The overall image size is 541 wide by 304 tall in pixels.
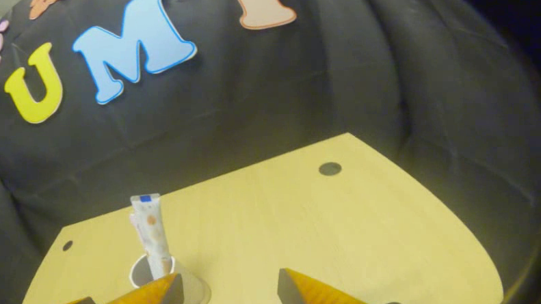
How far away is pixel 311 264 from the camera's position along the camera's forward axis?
1.028 feet

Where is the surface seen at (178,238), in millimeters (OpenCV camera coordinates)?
(-204, 224, 431)

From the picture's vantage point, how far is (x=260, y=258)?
0.35 m

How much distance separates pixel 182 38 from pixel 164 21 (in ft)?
0.28

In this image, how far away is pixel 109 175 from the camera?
622mm

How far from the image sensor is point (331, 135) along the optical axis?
713 millimetres

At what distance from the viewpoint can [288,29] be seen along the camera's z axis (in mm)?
534

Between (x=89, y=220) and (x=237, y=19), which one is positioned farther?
(x=89, y=220)

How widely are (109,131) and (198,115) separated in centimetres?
31.0

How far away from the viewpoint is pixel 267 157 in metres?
0.69

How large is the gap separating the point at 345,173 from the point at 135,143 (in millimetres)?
618

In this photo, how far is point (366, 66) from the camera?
2.003 ft

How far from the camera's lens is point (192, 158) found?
25.30 inches

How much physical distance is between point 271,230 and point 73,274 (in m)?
0.58

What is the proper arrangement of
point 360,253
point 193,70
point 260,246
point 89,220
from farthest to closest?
point 89,220 → point 193,70 → point 260,246 → point 360,253

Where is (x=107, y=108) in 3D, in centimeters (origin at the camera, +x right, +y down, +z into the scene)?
(-49.0, -17.7, 53.6)

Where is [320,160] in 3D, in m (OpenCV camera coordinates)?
(0.140, 0.023, 0.601)

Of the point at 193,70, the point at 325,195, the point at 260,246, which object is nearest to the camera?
the point at 260,246

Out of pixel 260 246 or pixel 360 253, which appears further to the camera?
pixel 260 246

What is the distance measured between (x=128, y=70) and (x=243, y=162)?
477mm

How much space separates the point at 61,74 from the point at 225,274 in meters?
0.84

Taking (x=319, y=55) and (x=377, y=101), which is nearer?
(x=319, y=55)

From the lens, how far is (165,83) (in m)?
0.53
